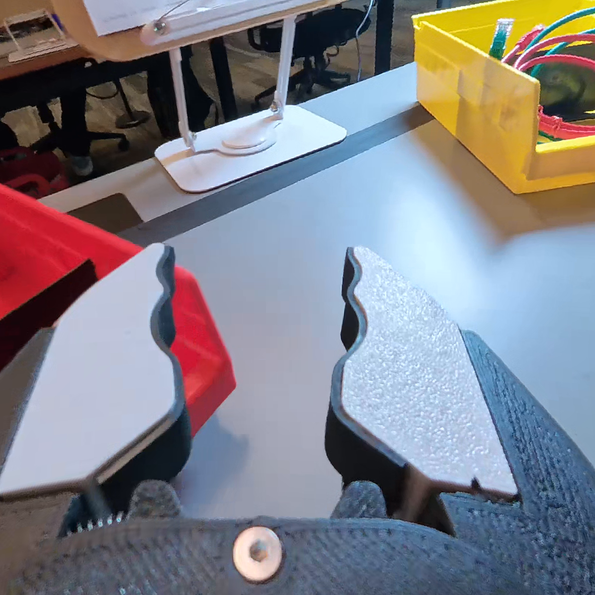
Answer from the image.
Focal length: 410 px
**Which of the coils at [593, 55] and the surface at [543, 315] is the camera farther from?**
the coils at [593, 55]

**Which of the yellow bin at [473, 86] and the surface at [42, 11] is the camera farther from?**
the surface at [42, 11]

**Which of the surface at [534, 339] and the surface at [267, 161] is the camera farther from?**
the surface at [267, 161]

**Which of the surface at [483, 239] and the surface at [294, 201] is the camera farther from?**
the surface at [294, 201]

**What's the z-distance of the surface at [285, 317] from the camera?**
12.0 inches

